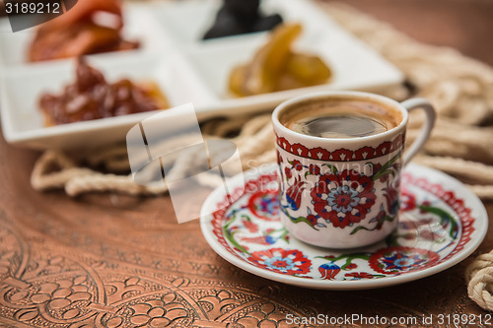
- the floral patterned saucer camera depth (inches): 14
- the cup rim at pixel (342, 95) maximum length (inches): 2
- the cup rim at pixel (342, 95) distance from the white ceramic cup at pixel (343, 174) (inches): 2
- the floral patterned saucer size along longest axis (inches): 5
